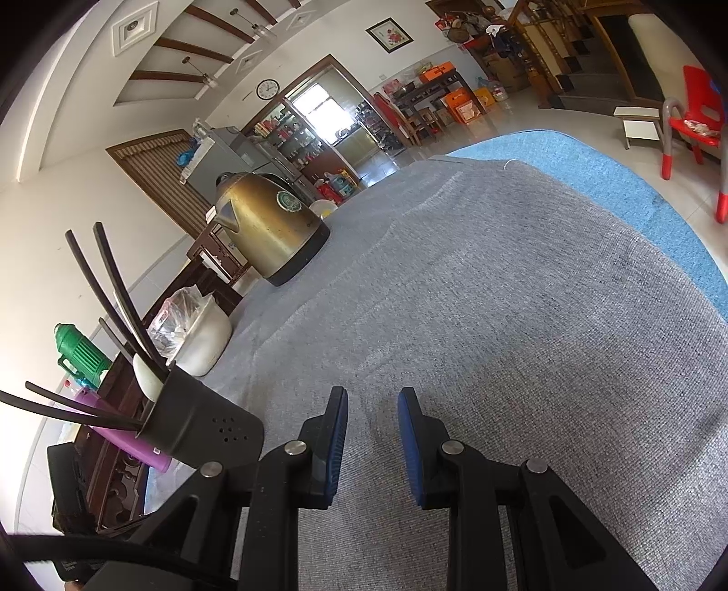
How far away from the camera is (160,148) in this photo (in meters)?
2.12

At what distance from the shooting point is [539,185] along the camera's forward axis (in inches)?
6.51

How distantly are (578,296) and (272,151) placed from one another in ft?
13.76

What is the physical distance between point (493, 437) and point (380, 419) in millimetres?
69

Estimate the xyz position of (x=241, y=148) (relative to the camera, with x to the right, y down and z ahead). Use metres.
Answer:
(-1.394, -1.890, 2.428)

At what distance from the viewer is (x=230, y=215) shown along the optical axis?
410 mm

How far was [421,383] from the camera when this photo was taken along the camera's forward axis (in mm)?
153

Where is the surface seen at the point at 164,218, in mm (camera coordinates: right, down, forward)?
(-1872, -934, 1947)

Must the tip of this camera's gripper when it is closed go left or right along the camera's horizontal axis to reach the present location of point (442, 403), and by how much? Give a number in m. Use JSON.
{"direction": "right", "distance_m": 0.037}

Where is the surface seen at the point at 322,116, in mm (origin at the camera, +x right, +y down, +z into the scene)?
(-712, -3214, 3517)

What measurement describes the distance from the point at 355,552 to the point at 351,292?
0.753ft

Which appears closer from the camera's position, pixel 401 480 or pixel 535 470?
pixel 535 470

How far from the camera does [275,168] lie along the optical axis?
292.5cm

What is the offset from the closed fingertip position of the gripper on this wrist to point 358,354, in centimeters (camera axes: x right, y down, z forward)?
(-0.8, -1.1, 8.0)

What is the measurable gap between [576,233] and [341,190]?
4079 millimetres

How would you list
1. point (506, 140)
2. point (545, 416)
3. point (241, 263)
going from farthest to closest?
point (241, 263), point (506, 140), point (545, 416)

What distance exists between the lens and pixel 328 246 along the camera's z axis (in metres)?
0.45

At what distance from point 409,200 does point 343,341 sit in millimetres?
226

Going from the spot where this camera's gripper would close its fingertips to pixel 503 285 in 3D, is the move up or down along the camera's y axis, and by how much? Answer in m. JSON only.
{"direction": "up", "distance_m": 0.057}

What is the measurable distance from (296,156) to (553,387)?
15.283 ft

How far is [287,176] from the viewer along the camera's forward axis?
3.15m

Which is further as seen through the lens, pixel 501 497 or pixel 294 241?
pixel 294 241

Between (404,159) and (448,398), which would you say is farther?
(404,159)

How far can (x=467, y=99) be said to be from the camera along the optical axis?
2641 mm

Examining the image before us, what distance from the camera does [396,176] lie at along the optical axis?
0.48 meters

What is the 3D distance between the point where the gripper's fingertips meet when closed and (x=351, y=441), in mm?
48

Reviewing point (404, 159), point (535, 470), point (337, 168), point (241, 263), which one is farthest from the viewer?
point (337, 168)
